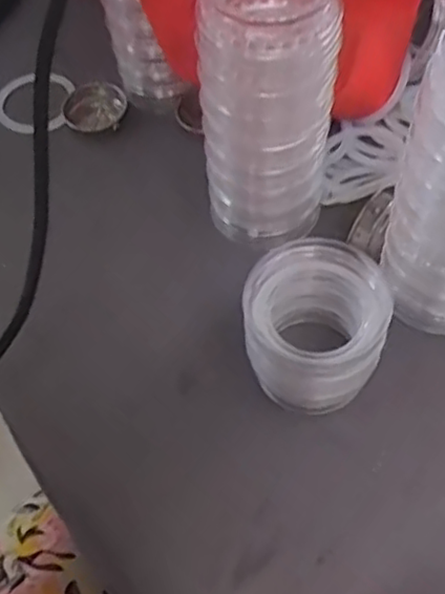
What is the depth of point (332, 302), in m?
0.324
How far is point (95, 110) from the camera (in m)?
0.480
